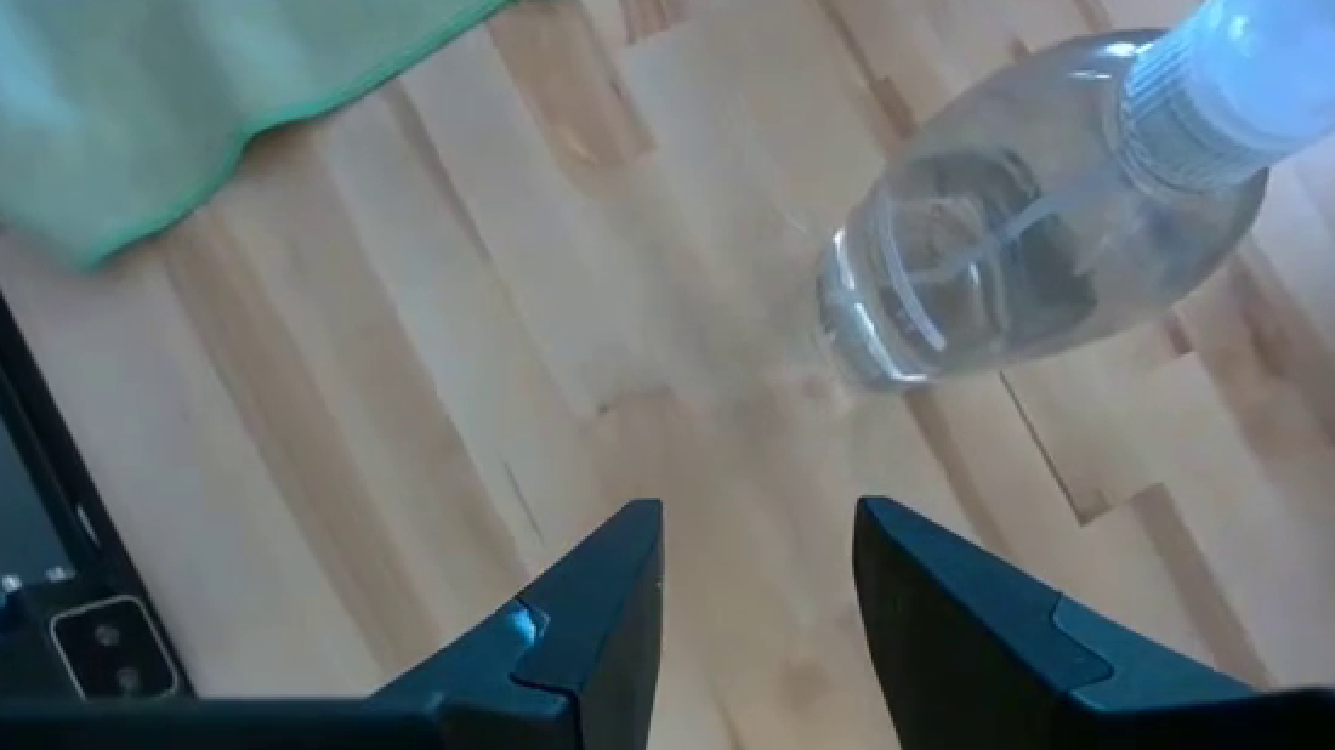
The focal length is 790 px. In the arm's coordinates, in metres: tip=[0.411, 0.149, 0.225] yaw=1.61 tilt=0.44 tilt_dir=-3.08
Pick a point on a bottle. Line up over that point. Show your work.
Bottle: at (1061, 205)
Spot straight below the gripper: (739, 493)
Error right in the picture ≈ 0.067 m
Error up in the picture ≈ 0.067 m
Picture right, in the arm's axes = (cos(yaw), sin(yaw)) = (cos(1.61), sin(1.61)) = (-0.039, 0.999)
Picture up, in the arm's axes = (-sin(yaw), cos(yaw)) = (-0.999, -0.039)
Move = error right * picture right + error up * picture up = 0.067 * (-0.039, 0.999) + 0.067 * (-0.999, -0.039) = (-0.070, 0.064) m
Goal = tip + move = (0.411, 0.149) + (-0.070, 0.064) = (0.341, 0.213) m
Distance to move = sqrt((-0.070)^2 + 0.064^2) = 0.095 m
Lined up before moving (within 0.02 m)? 0.095 >= 0.02, so no
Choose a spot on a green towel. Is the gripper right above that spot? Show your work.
Green towel: at (112, 74)
Spot straight below the gripper: (739, 493)
Error right in the picture ≈ -0.257 m
Error up in the picture ≈ 0.170 m
Picture right, in the arm's axes = (cos(yaw), sin(yaw)) = (cos(1.61), sin(1.61)) = (-0.039, 0.999)
Picture up, in the arm's axes = (-sin(yaw), cos(yaw)) = (-0.999, -0.039)
Move = error right * picture right + error up * picture up = -0.257 * (-0.039, 0.999) + 0.170 * (-0.999, -0.039) = (-0.160, -0.263) m
Goal = tip + move = (0.411, 0.149) + (-0.160, -0.263) = (0.251, -0.114) m
Distance to move = sqrt((-0.160)^2 + (-0.263)^2) = 0.308 m
Lined up (within 0.02 m)? 0.308 >= 0.02, so no
